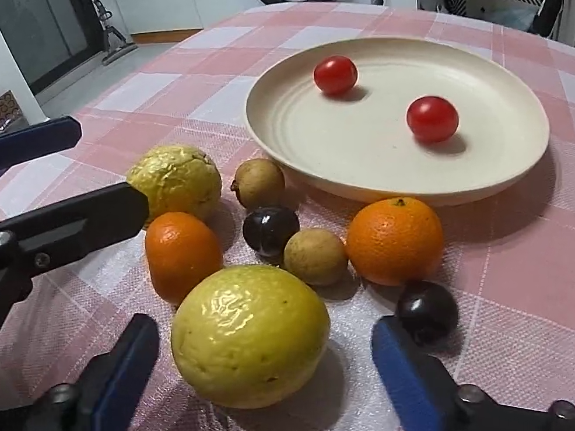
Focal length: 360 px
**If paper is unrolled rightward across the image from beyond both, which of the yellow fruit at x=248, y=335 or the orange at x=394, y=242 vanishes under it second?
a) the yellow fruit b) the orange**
b) the orange

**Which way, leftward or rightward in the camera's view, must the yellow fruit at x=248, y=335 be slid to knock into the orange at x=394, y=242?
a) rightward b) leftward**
a) rightward

